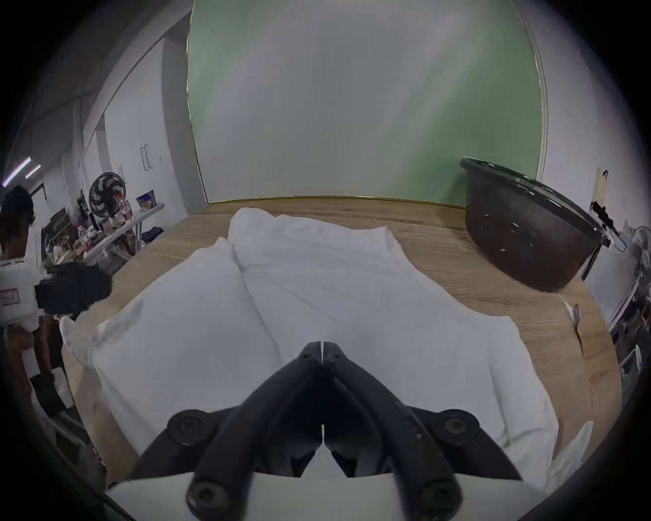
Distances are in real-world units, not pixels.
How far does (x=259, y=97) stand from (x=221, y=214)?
360 millimetres

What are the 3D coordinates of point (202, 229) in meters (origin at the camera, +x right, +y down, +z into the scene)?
(-0.322, -0.082, 0.434)

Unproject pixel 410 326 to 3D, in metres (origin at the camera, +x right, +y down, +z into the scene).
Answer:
(0.087, 0.068, 0.180)

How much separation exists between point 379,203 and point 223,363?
0.483 meters

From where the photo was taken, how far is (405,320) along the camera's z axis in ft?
0.613

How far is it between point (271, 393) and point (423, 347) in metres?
0.158

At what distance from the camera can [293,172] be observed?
1.685 ft

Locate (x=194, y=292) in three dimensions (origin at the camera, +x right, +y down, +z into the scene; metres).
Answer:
(-0.186, 0.045, 0.229)

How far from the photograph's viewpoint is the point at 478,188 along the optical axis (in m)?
0.250

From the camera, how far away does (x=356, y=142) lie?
17.13 inches

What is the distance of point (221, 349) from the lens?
0.556ft

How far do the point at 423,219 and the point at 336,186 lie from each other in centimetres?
25.6

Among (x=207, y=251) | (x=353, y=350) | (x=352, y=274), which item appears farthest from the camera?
(x=207, y=251)

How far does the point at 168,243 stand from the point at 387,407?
55.3cm

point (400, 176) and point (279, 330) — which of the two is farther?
point (400, 176)

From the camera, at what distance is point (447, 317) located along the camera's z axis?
0.591 ft

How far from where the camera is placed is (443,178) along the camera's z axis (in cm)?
43.3

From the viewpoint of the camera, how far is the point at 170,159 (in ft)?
3.786

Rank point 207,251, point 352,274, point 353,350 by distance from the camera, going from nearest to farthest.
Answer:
point 353,350
point 352,274
point 207,251

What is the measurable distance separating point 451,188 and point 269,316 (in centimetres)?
54.7

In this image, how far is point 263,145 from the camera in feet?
1.558

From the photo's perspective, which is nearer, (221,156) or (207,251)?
(207,251)
